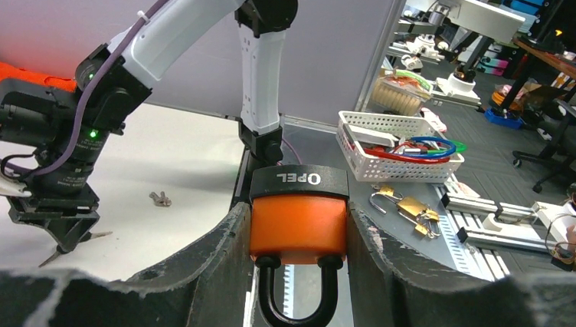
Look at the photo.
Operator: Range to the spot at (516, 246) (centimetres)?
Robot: I'd estimate 71.9cm.
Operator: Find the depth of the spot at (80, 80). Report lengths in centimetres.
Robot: 41.6cm.
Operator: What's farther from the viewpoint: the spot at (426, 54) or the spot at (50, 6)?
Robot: Looks like the spot at (426, 54).
